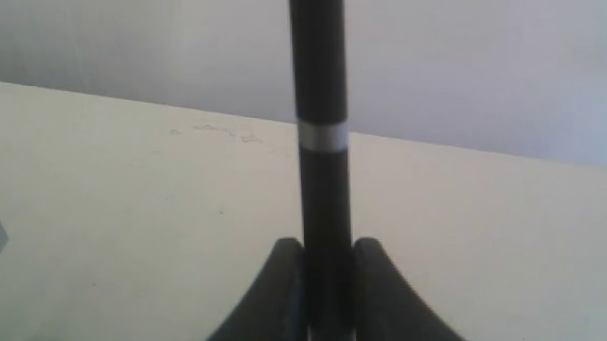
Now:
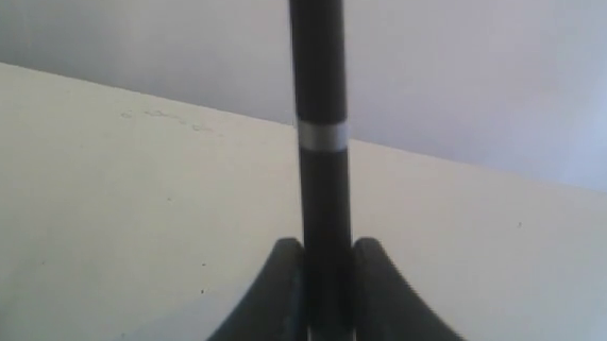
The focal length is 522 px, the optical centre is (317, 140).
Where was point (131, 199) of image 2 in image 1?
[181, 215]
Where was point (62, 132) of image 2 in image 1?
[112, 151]
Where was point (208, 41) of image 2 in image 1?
[254, 51]
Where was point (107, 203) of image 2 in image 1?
[158, 220]
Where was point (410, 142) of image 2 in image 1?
[474, 142]
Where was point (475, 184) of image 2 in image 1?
[552, 182]
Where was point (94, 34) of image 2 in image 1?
[141, 53]
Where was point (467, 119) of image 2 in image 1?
[536, 112]
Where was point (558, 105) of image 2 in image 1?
out of view
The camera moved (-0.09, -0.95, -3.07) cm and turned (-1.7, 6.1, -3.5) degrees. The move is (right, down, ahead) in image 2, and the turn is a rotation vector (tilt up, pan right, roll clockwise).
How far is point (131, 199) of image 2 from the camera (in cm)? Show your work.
Match in image 1: (181, 215)
Lens distortion: small
Without the rotation = (181, 215) rotated by (1.7, -6.1, 3.5) degrees = (116, 191)
Disparity in x = 116 - 131 = -15 px
Pixels from centre = 116 - 317 = -201 px
Depth = (focal length * move right - pixels from centre * move ahead) / disparity = (522 * (-0.09) - (-201) * (-3.07)) / (-15) = (-46.98 - 617.07) / (-15) = -664.05 / (-15) = 44.3 cm
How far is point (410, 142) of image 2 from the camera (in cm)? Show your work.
Match in image 1: (474, 142)
Lens distortion: small
Without the rotation = (474, 142) rotated by (1.7, -6.1, 3.5) degrees = (415, 134)
Disparity in y = 134 - 142 = -8 px, too small to triangulate
Depth ≈ 62.5 cm
